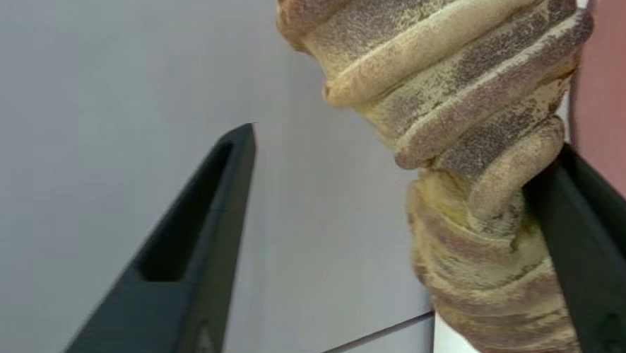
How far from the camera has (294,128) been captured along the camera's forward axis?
183 mm

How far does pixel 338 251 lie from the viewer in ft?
0.663

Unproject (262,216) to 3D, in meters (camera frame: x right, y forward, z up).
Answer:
(-0.019, 0.177, -0.015)

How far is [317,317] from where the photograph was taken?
0.653ft

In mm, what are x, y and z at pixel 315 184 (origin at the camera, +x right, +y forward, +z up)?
(2, 191, -3)

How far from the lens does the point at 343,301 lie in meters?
0.207

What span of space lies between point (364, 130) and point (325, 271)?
0.064 metres

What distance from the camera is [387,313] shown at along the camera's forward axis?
225 mm

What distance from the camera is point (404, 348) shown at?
0.776 feet

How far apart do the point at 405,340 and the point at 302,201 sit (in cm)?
10.3

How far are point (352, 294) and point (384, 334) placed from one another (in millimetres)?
34

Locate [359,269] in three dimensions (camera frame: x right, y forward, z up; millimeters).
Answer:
(22, 211, -43)

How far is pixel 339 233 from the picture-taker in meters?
0.202

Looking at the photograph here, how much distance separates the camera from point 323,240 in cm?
19.7

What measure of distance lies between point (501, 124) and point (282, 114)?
0.321 ft

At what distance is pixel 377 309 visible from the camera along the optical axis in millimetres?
221

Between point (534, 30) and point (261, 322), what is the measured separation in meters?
0.142

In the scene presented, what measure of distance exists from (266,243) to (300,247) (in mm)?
17
